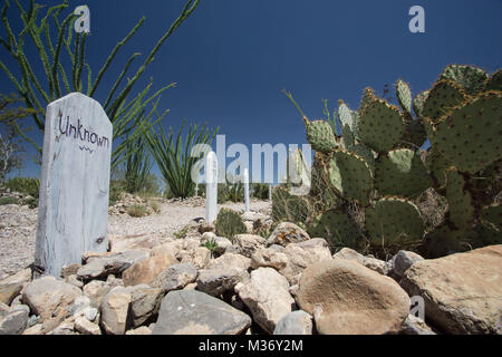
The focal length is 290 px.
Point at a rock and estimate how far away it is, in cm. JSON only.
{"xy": [351, 299], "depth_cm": 71.3}
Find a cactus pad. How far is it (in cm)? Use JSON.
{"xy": [394, 222], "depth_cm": 116.0}
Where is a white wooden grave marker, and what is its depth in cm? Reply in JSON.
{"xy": [73, 184], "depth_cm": 114.8}
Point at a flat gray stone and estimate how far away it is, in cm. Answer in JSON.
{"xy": [199, 316], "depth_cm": 71.5}
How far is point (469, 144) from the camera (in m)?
1.010
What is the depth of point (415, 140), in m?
1.411
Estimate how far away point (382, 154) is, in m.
1.273
